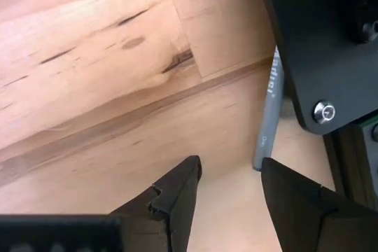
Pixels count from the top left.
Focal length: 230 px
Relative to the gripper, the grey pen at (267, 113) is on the right.
